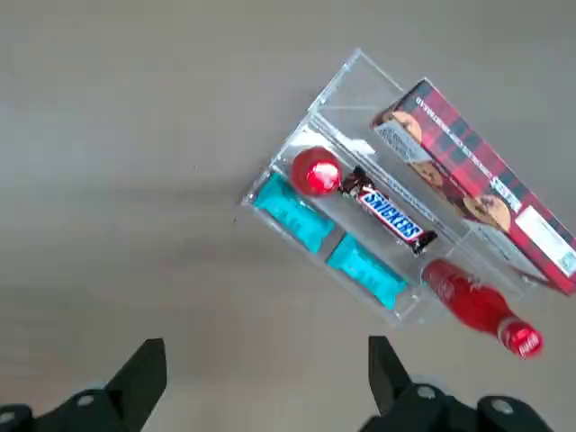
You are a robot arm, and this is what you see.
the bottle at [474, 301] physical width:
4.5 centimetres.
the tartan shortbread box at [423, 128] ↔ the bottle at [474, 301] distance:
18.9 centimetres.
